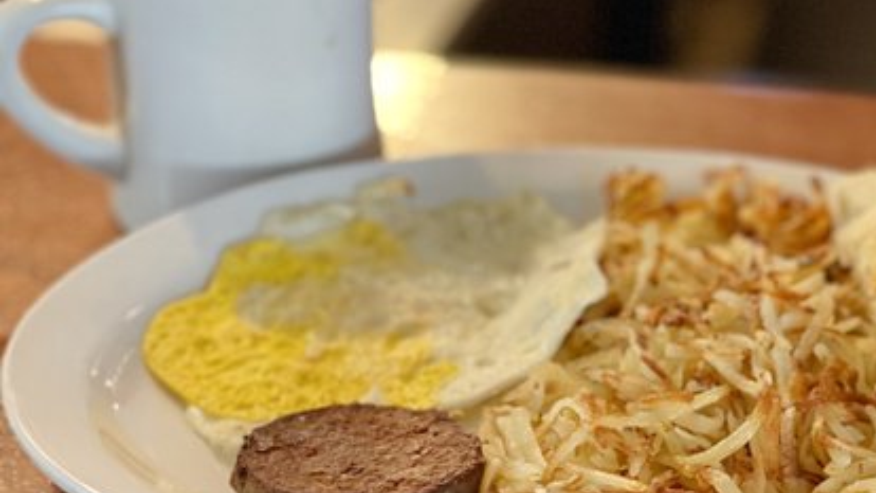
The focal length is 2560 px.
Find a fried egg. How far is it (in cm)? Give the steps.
Location: (375, 307)
Edge pixels: (147, 358), (595, 257)
Size in pixels = sqrt((595 - 147)^2 + (358 - 257)^2) = 459 px
True size: about 13.8 cm
Distance from the camera = focal length * true size / size in pixels = 2560 * 13.8 / 459 = 77.0 cm
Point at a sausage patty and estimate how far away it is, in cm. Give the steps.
Location: (358, 472)
Edge pixels: (231, 477), (481, 468)
Size in pixels = sqrt((481 - 231)^2 + (477 - 468)^2) = 250 px
True size: about 6.5 cm
Distance from the camera = focal length * true size / size in pixels = 2560 * 6.5 / 250 = 66.6 cm
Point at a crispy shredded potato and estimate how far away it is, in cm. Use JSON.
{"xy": [695, 386], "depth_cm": 70.2}
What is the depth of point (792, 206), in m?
0.810
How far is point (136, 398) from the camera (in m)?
0.731
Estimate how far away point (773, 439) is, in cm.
68.0
